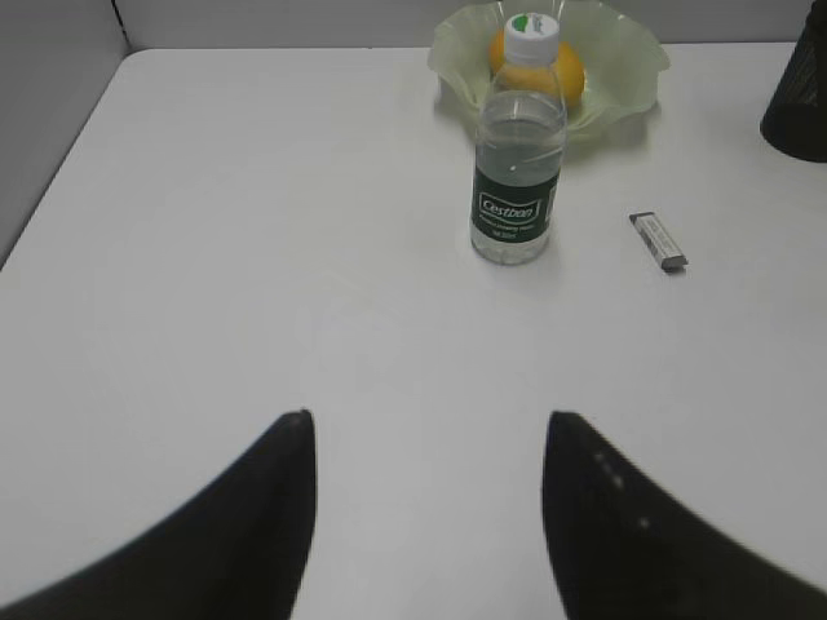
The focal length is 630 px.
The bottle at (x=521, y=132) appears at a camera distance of 39 centimetres.
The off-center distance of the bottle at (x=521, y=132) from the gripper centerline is 6 centimetres to the right.
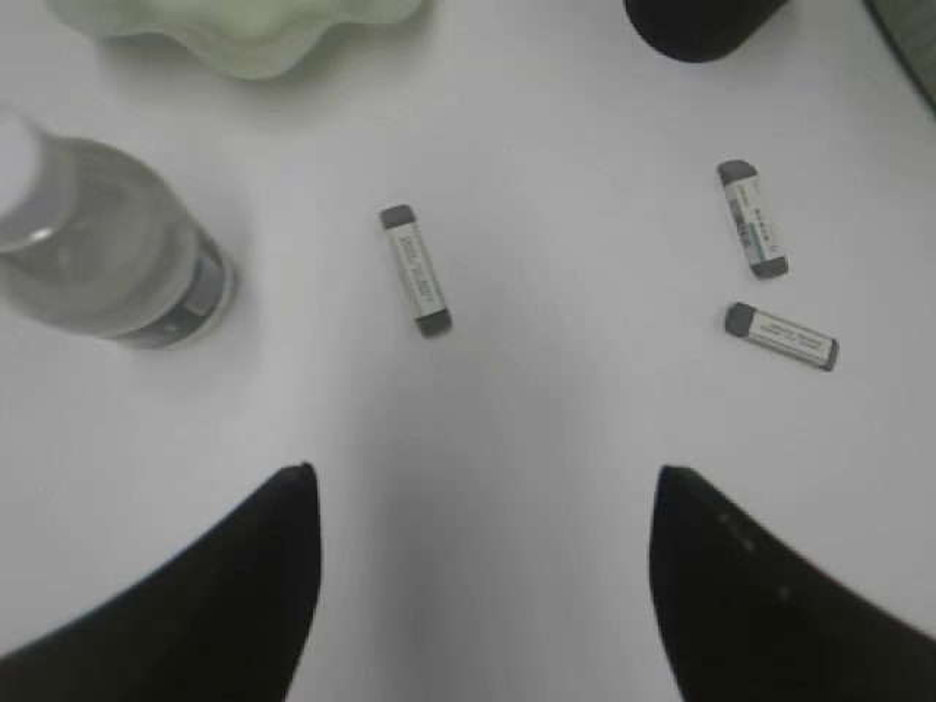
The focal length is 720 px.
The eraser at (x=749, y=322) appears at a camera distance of 37 centimetres.
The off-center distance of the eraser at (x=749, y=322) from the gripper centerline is 14 centimetres to the right.
